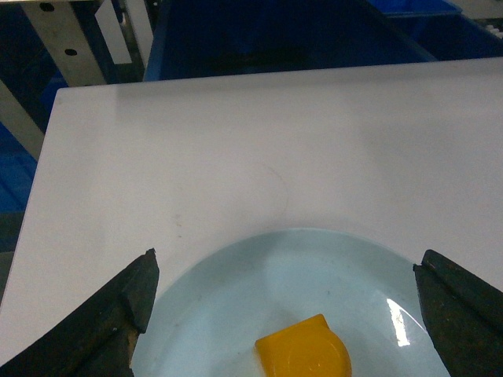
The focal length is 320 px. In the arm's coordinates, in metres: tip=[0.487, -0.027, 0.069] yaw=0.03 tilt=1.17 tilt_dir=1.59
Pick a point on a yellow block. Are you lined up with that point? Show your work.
Yellow block: pixel (304, 349)
Going straight down, the gripper lands at: (275, 330)
Gap right in the image ≈ 0.006 m
Gap up in the image ≈ -0.020 m
Image right, in the arm's axes = (cos(yaw), sin(yaw)) = (cos(0.03), sin(0.03)) = (1.000, 0.030)
Image up, in the arm's axes = (-sin(yaw), cos(yaw)) = (-0.030, 1.000)
Move = gap right * image right + gap up * image up = 0.006 * (1.000, 0.030) + (-0.020) * (-0.030, 1.000) = (0.007, -0.020) m
New position = tip + move = (0.487, -0.027) + (0.007, -0.020) = (0.494, -0.047) m
Length of the move = sqrt(0.007^2 + (-0.020)^2) = 0.021 m
Lined up (within 0.02 m)? 0.021 >= 0.02, so no
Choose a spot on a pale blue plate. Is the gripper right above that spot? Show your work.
Pale blue plate: pixel (271, 280)
Going straight down, the gripper lands at: (275, 330)
Gap right in the image ≈ -0.001 m
Gap up in the image ≈ 0.024 m
Image right, in the arm's axes = (cos(yaw), sin(yaw)) = (cos(0.03), sin(0.03)) = (1.000, 0.030)
Image up, in the arm's axes = (-sin(yaw), cos(yaw)) = (-0.030, 1.000)
Move = gap right * image right + gap up * image up = -0.001 * (1.000, 0.030) + 0.024 * (-0.030, 1.000) = (-0.002, 0.024) m
New position = tip + move = (0.487, -0.027) + (-0.002, 0.024) = (0.485, -0.003) m
Length of the move = sqrt((-0.002)^2 + 0.024^2) = 0.024 m
Lined up (within 0.02 m)? 0.024 >= 0.02, so no
